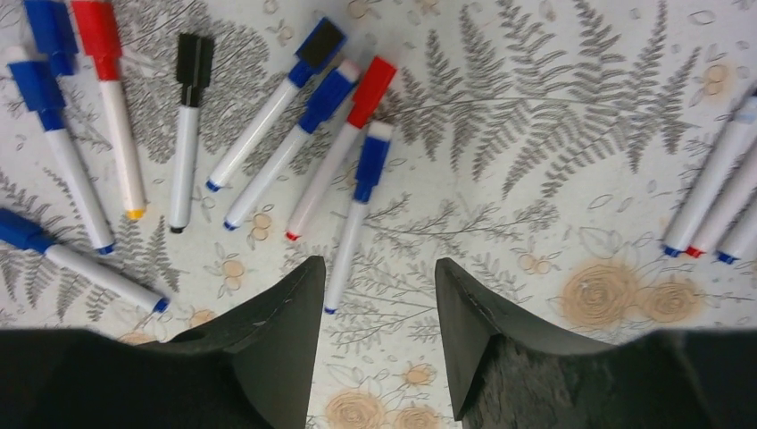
Compared with the fingertips, the pen near [319, 48] sits off to the side by 0.028 metres to the left.
The Euclidean distance from the gripper fingertips to the blue cap near [54, 27] is 0.191 metres.
Projected onto the approach axis, the distance from the fingertips to the red cap near [379, 73] comes to 0.083 metres.
